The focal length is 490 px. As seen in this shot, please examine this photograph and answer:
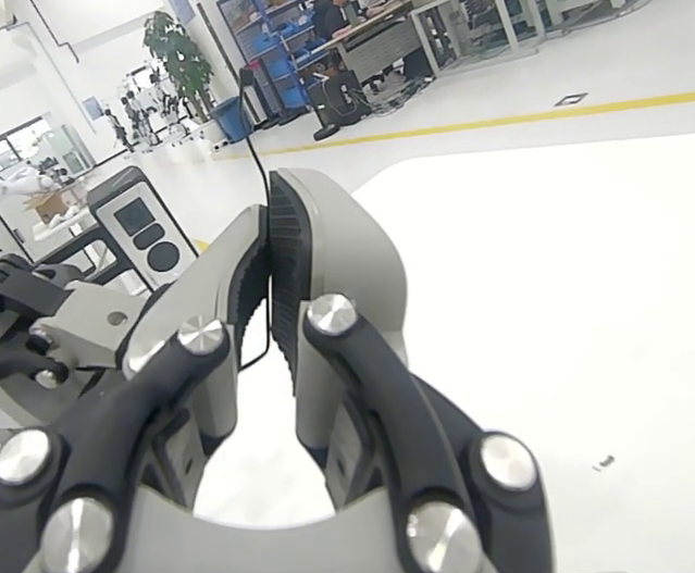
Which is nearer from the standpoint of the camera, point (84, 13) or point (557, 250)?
point (557, 250)

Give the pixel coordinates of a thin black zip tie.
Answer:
(251, 141)

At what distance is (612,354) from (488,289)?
115 millimetres

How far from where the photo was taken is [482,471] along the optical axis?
76mm

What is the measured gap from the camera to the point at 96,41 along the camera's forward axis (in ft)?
17.969

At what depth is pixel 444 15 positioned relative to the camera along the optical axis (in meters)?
3.788

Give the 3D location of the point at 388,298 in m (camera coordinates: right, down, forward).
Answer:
(0.007, 0.001, 0.098)

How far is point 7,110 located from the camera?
5.454 meters

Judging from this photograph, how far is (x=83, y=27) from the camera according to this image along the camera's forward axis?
538.9cm

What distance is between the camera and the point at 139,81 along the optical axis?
549.6 cm

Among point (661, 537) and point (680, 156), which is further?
point (680, 156)

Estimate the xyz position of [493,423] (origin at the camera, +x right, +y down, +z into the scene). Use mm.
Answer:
(86, 80, 340)

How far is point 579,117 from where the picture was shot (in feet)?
7.568

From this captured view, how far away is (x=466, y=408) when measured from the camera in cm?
35.6

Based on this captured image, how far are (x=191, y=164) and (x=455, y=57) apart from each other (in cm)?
285.1

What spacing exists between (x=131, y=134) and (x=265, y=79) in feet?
7.652

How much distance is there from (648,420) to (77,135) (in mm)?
6910

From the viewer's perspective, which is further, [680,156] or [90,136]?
[90,136]
